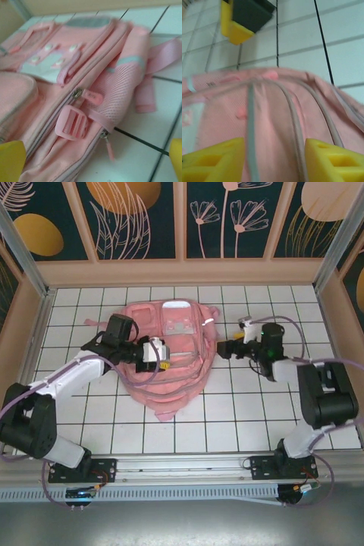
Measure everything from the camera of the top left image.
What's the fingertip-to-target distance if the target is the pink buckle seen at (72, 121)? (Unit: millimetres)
About 70 mm

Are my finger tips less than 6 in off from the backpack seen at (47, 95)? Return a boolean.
True

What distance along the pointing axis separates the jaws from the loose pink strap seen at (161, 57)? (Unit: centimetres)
About 15.4 cm

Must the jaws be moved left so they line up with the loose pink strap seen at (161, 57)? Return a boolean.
False

